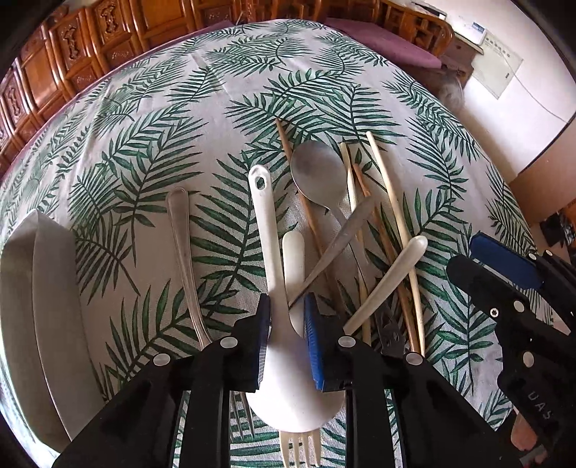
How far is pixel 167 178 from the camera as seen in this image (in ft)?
0.521

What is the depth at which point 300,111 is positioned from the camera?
188 millimetres

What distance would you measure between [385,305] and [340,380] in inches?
3.25

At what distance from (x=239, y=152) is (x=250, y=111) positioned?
0.185 ft

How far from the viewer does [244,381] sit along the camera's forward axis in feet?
0.206

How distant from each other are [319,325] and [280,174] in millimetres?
114

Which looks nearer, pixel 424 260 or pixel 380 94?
pixel 424 260

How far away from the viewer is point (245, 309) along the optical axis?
0.128m

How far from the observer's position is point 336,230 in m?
0.147

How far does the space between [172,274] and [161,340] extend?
4.5 centimetres

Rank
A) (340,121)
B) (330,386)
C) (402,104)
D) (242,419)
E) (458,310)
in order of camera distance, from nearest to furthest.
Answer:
(330,386)
(242,419)
(458,310)
(340,121)
(402,104)

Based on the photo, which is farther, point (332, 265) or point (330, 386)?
point (332, 265)

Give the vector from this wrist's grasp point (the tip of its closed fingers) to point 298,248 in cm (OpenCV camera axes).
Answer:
(0.7, -3.3, 0.7)

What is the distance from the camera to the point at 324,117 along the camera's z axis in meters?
0.186

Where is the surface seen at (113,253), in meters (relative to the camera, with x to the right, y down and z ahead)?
(-0.138, 0.006, 0.136)

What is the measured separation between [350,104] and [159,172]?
202 mm

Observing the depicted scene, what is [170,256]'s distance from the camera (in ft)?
0.451

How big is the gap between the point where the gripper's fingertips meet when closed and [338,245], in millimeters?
46

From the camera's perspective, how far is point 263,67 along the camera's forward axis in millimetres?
220

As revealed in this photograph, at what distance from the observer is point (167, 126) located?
0.594ft

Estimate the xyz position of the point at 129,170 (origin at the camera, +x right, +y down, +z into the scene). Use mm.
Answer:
(-151, -71, 163)

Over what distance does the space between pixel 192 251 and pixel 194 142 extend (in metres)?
0.105

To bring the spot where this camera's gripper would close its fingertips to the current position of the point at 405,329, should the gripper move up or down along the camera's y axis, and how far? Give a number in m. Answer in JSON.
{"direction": "down", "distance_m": 0.021}

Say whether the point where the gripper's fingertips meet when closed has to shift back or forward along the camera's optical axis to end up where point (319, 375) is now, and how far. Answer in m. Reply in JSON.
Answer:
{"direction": "back", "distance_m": 0.065}

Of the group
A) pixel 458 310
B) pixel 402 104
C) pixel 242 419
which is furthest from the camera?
pixel 402 104

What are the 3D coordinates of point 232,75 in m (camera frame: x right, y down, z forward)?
(-0.070, -0.216, 0.215)

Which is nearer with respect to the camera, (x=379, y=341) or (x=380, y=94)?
(x=379, y=341)
